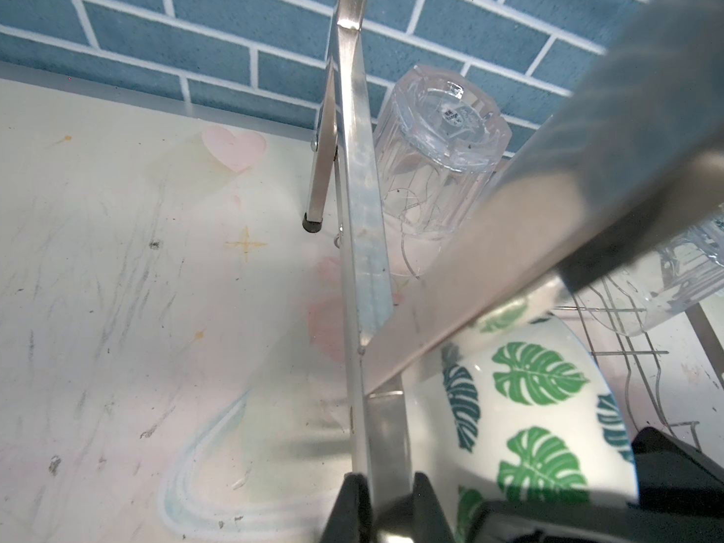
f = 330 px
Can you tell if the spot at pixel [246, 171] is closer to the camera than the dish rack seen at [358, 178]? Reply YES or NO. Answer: NO
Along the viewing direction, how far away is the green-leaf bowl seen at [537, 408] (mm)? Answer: around 86 mm
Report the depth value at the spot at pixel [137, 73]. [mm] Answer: around 321 mm
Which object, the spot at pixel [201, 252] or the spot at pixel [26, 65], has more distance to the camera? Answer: the spot at pixel [26, 65]
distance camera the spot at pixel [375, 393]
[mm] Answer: around 76 mm
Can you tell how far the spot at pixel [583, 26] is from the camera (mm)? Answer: around 291 mm
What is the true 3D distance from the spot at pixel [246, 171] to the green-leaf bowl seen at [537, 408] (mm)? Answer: around 286 mm
